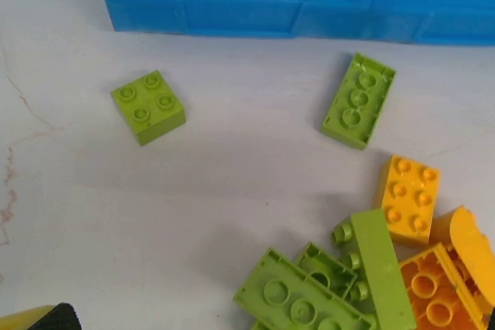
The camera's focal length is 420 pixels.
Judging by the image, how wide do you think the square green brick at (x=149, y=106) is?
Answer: 3.2cm wide.
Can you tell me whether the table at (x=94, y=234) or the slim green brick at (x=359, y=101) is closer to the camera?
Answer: the table
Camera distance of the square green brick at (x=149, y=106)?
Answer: It's 24.5cm away.
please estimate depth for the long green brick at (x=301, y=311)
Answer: It's roughly 20.5cm from the lens.
